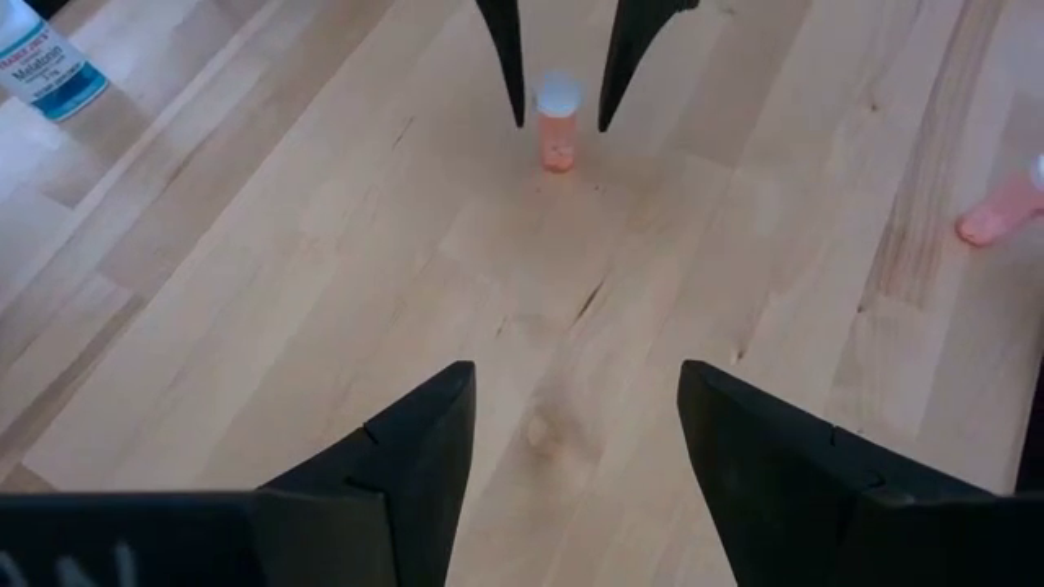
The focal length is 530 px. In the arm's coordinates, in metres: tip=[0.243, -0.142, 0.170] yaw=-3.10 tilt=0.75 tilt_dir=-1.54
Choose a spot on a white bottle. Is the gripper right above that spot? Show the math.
White bottle: at (49, 75)
Spot straight below the gripper: (542, 471)
Error right in the picture ≈ -0.331 m
Error up in the picture ≈ 0.252 m
Picture right, in the arm's axes = (cos(yaw), sin(yaw)) = (cos(-3.10), sin(-3.10)) = (-0.999, -0.042)
Picture up, in the arm's axes = (-sin(yaw), cos(yaw)) = (0.042, -0.999)
Move = error right × picture right + error up × picture up = -0.331 × (-0.999, -0.042) + 0.252 × (0.042, -0.999) = (0.341, -0.238) m
Target = tip + move = (0.243, -0.142) + (0.341, -0.238) = (0.584, -0.380) m
Distance to move = √(0.341² + (-0.238)²) = 0.416 m
Lined up (within 0.02 m)? 0.416 ≥ 0.02, so no
